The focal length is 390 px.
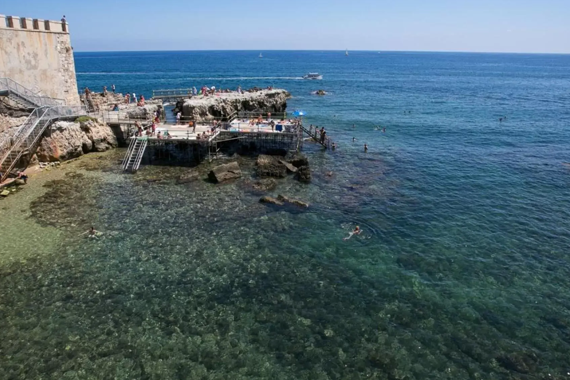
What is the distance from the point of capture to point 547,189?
101 feet

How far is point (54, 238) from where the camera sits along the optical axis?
69.2 feet

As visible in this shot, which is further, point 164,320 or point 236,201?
point 236,201

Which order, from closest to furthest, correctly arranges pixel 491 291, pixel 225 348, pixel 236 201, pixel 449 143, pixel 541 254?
pixel 225 348 < pixel 491 291 < pixel 541 254 < pixel 236 201 < pixel 449 143

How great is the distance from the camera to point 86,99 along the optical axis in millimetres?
45872

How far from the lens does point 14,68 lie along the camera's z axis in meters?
28.5

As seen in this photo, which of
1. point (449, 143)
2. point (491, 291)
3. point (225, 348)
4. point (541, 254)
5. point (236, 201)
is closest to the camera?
point (225, 348)

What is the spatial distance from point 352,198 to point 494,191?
11458 millimetres

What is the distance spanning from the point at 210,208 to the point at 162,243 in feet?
16.9

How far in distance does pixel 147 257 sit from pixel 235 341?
7.52 meters

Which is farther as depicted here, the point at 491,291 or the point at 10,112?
the point at 10,112

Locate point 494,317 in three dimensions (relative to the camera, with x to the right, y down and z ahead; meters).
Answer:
(8.51, 5.16, 16.45)

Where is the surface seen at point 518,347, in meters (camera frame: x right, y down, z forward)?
(8.54, 5.77, 14.87)

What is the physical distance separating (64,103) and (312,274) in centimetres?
2864

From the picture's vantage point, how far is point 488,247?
855 inches

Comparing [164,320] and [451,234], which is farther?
[451,234]

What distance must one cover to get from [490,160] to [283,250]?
27.5 m

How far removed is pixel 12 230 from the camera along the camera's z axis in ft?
70.4

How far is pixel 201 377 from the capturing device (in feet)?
43.4

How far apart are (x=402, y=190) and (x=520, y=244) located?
9115 millimetres

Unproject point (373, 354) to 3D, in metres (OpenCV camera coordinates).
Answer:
(3.15, 5.87, 14.39)

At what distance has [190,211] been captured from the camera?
2498 centimetres

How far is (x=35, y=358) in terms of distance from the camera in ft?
44.6
